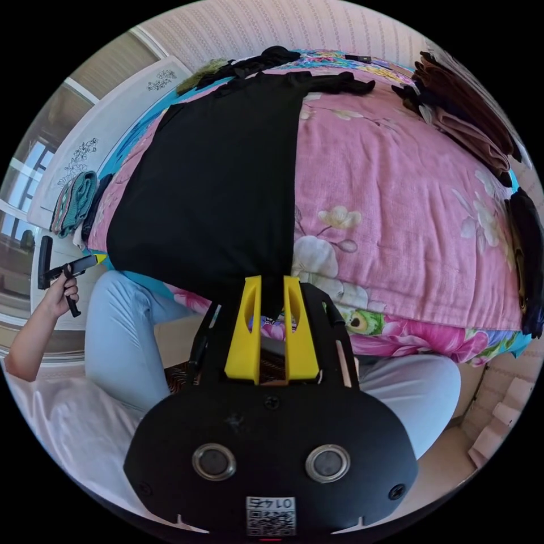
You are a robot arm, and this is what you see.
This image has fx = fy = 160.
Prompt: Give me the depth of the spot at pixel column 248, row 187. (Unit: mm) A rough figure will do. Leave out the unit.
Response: 165

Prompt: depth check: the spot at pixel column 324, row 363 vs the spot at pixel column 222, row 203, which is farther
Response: spot at pixel column 222, row 203

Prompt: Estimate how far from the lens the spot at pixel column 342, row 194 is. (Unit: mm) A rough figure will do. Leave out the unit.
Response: 143

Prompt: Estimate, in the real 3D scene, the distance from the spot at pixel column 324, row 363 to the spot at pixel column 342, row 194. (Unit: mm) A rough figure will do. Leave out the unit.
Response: 156

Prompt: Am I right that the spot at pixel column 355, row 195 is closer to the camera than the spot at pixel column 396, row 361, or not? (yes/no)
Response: yes

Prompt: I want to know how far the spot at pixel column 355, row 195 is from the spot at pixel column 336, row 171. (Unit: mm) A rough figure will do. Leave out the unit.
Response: 37

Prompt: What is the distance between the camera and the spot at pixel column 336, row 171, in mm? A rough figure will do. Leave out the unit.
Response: 148

